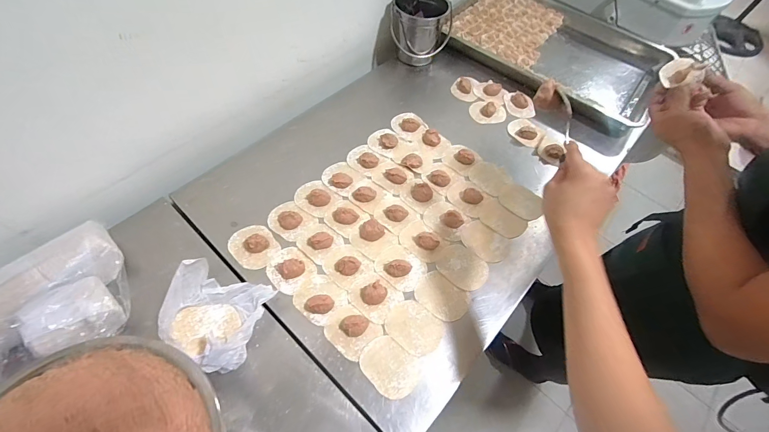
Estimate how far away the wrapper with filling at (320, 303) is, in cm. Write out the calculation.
Opposite edges: (302, 283), (333, 313)
True size ≈ 7.0 cm
Size in pixels = √((333 − 302)² + (313 − 283)²) = 43 px
Focal length ≈ 340 px
Distance = focal length × true size / size in pixels = 340 × 7.0 / 43 = 55.3 cm
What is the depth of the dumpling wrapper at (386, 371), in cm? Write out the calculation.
Opposite edges: (363, 349), (414, 387)
True size ≈ 9.8 cm
Size in pixels = √((414 − 363)² + (387 − 349)²) = 64 px
Distance = focal length × true size / size in pixels = 340 × 9.8 / 64 = 52.1 cm
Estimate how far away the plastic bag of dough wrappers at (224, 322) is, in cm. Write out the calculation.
Opposite edges: (247, 282), (205, 372)
True size ≈ 14.5 cm
Size in pixels = √((247 − 205)² + (372 − 282)²) = 99 px
Distance = focal length × true size / size in pixels = 340 × 14.5 / 99 = 49.8 cm
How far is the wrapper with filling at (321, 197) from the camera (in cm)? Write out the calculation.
Opposite edges: (300, 187), (332, 211)
True size ≈ 7.8 cm
Size in pixels = √((332 − 300)² + (211 − 187)²) = 40 px
Distance = focal length × true size / size in pixels = 340 × 7.8 / 40 = 66.3 cm
